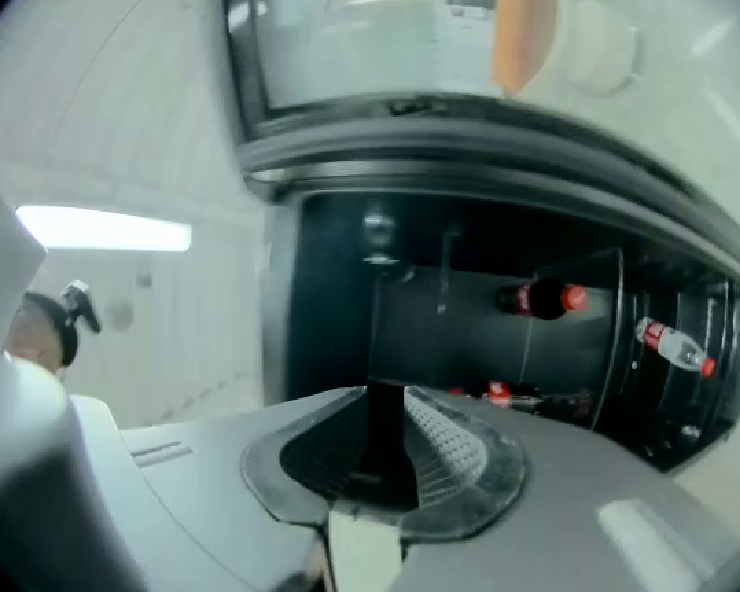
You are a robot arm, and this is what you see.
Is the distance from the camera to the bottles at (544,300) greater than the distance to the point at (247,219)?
no
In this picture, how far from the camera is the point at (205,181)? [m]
1.526 m
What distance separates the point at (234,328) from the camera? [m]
2.191 m
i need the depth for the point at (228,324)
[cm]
210.9 cm
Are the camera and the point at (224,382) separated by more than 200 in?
no
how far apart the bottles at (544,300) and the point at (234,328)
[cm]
270.0 cm
